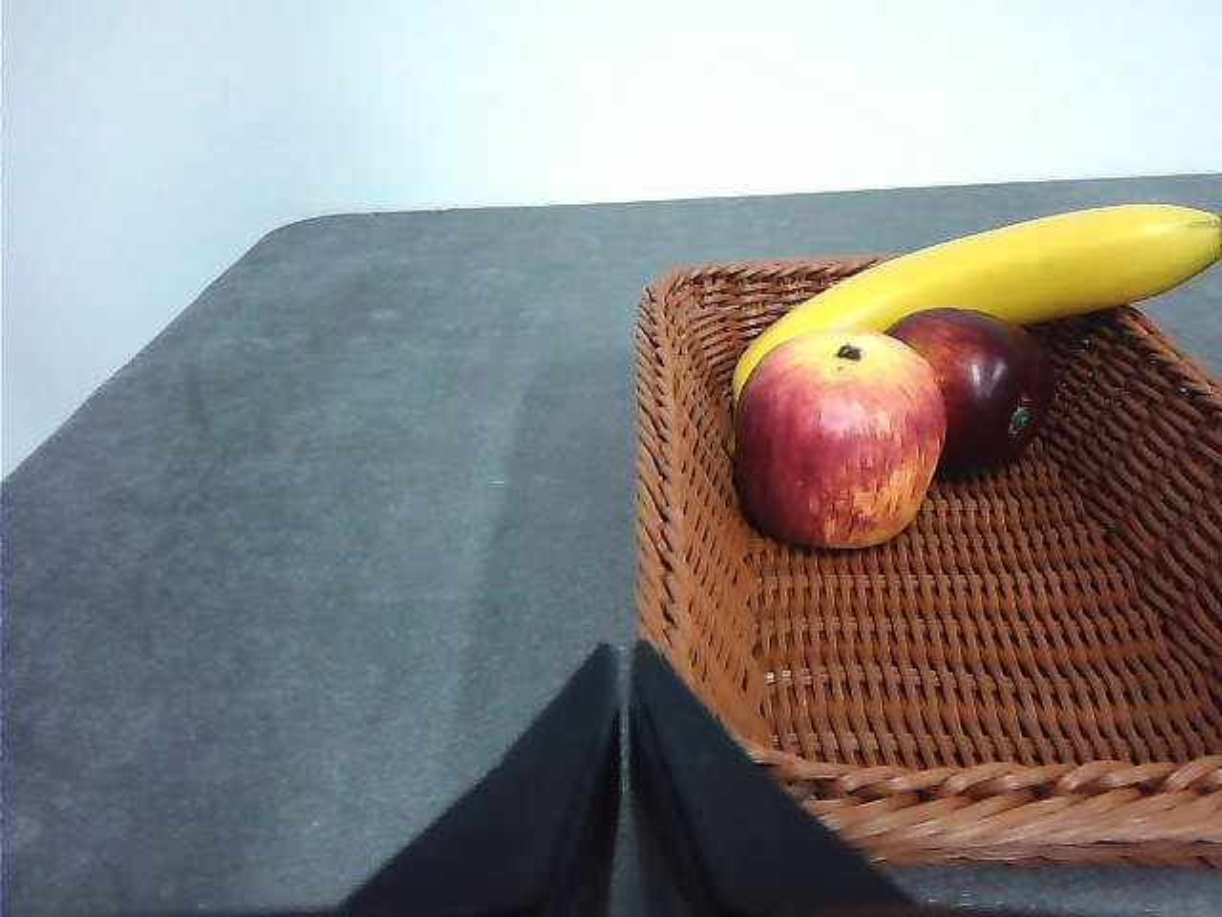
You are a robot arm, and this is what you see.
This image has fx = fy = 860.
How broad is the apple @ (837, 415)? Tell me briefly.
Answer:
The apple @ (837, 415) has a width of 6.7 cm.
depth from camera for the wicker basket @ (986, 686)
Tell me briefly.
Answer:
The range from the camera to the wicker basket @ (986, 686) is 25.7 cm.
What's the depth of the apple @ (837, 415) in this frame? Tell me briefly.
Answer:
The estimated depth of the apple @ (837, 415) from the camera is 27.2 cm.
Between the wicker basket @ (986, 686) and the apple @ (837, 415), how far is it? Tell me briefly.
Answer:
The apple @ (837, 415) and the wicker basket @ (986, 686) are 9.1 cm apart.
